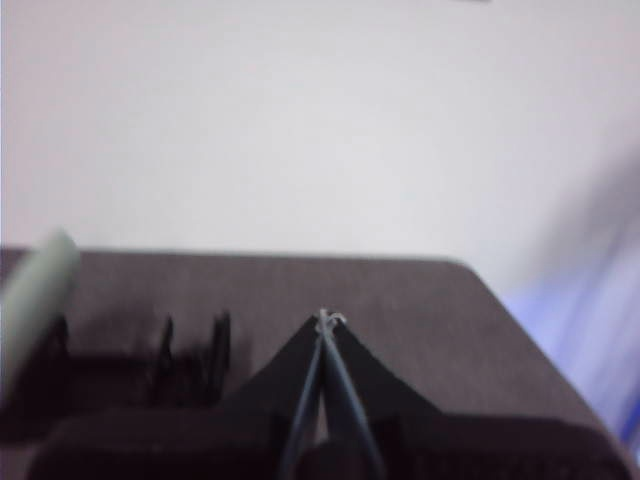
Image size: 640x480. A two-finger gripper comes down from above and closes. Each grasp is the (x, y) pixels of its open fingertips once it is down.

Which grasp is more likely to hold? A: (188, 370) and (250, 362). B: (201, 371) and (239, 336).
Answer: A

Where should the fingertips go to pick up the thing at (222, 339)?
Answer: [[202, 364], [239, 362]]

